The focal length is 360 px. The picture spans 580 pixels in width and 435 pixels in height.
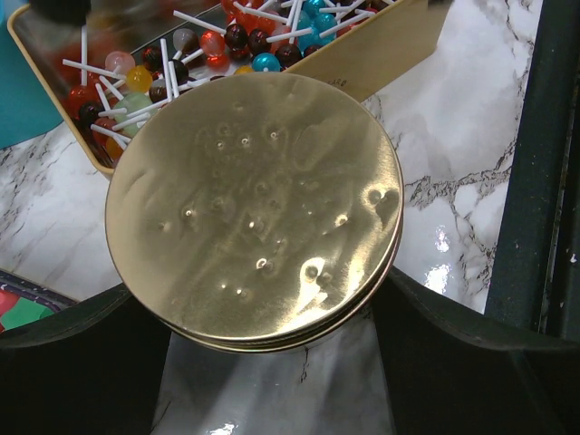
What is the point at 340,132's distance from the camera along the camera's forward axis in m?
0.100

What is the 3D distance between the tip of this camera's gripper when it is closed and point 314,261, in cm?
6.4

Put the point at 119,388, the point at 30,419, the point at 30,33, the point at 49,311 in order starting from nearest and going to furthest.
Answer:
the point at 30,419 → the point at 119,388 → the point at 49,311 → the point at 30,33

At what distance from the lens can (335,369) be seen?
0.139 m

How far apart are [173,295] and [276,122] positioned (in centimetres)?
5.6

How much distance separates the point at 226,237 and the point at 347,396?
3.35 inches

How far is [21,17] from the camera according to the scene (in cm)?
15.7

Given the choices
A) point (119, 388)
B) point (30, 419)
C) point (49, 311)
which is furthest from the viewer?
point (49, 311)

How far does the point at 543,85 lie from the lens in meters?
0.193

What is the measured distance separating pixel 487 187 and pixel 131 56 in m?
0.197

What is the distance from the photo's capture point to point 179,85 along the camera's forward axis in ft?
0.606

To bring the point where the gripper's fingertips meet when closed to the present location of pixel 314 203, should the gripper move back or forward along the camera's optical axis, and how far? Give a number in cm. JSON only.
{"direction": "back", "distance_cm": 5.6}

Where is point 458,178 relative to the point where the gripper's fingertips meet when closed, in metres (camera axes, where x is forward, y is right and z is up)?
(0.020, 0.086, 0.039)

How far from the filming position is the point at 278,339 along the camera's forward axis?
8.2 centimetres

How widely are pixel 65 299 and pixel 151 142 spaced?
0.317 feet

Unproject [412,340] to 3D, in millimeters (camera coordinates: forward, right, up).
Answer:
(98, 33, -33)

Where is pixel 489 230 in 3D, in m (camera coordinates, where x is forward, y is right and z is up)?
(0.157, 0.088, -0.004)

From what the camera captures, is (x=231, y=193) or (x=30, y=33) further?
(x=30, y=33)

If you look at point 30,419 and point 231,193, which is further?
point 231,193

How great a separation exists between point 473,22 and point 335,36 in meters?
0.088

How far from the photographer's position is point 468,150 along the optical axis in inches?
6.88

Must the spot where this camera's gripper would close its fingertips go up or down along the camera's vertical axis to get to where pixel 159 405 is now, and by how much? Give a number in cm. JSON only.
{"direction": "down", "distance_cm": 5.3}

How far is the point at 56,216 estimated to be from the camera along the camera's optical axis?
175mm

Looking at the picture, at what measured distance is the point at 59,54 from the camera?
0.175m

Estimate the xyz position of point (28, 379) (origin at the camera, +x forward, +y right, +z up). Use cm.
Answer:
(6.1, -4.6, -2.8)

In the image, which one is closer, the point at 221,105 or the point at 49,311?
the point at 221,105

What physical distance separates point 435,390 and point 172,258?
72 millimetres
